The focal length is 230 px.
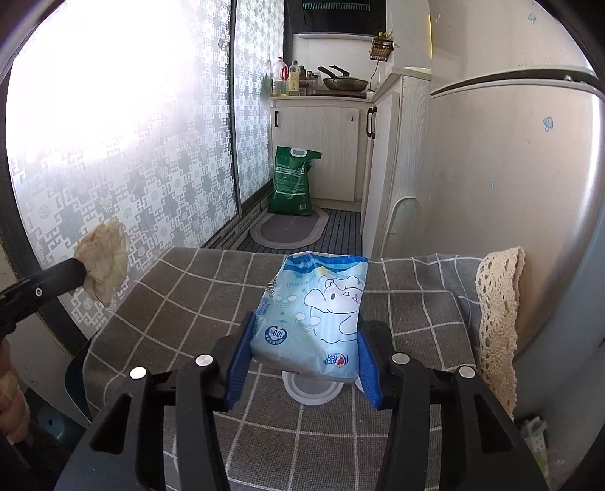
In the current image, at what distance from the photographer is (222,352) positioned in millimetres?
82

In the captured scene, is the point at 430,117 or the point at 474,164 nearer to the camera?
the point at 474,164

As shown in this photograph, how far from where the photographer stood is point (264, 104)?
1210 millimetres

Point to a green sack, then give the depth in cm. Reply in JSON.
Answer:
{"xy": [293, 181], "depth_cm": 130.7}

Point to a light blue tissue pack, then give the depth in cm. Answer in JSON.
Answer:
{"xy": [315, 317], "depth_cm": 11.0}

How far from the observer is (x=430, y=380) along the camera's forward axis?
6.1cm

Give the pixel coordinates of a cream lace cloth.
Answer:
[499, 314]

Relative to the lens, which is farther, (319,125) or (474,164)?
(319,125)

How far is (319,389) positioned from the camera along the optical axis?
133mm

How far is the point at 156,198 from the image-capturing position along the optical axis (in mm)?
560

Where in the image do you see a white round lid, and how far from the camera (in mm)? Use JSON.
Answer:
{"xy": [310, 389], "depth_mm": 133}

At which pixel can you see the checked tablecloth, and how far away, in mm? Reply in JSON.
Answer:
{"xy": [196, 287], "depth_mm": 201}

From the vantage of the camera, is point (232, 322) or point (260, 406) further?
point (232, 322)

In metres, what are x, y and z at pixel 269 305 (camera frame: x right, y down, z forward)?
(-0.017, 0.027, 0.122)

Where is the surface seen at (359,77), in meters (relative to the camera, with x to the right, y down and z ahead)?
(0.416, -1.295, 1.291)

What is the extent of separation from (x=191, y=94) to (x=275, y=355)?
83.0 cm

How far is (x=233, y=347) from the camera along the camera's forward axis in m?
0.09

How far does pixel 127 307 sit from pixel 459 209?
1.185ft

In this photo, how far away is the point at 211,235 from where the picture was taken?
0.90m

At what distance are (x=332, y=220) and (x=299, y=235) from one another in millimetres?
257

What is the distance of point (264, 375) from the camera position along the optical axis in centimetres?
14.2

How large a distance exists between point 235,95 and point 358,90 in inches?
31.94
